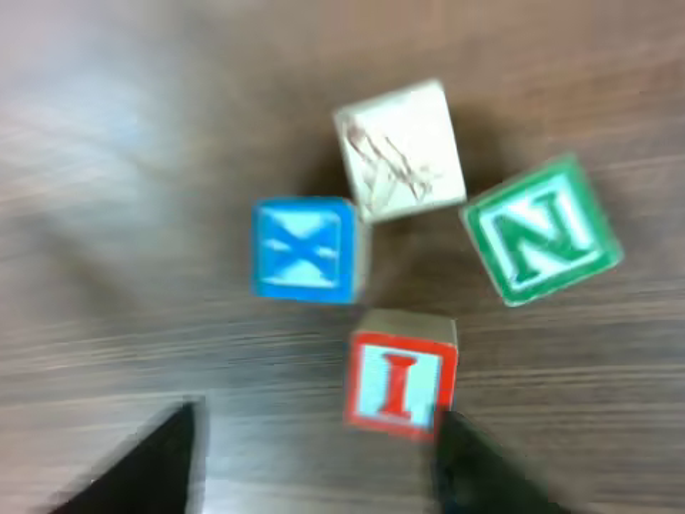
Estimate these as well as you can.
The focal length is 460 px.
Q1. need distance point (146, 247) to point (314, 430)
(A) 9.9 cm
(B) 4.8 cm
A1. (A) 9.9 cm

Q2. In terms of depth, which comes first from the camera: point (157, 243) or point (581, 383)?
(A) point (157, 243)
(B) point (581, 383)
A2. (B) point (581, 383)

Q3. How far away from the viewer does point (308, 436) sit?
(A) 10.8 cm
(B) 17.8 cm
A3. (B) 17.8 cm

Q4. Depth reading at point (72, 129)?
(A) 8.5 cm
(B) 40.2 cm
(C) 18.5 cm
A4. (C) 18.5 cm

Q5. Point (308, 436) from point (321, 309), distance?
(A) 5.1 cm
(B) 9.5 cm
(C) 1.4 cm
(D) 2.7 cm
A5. (A) 5.1 cm

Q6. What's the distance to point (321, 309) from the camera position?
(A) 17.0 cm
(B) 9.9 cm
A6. (A) 17.0 cm

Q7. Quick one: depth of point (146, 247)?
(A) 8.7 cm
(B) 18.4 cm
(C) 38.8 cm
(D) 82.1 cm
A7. (B) 18.4 cm

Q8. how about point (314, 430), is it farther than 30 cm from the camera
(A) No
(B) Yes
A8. (A) No

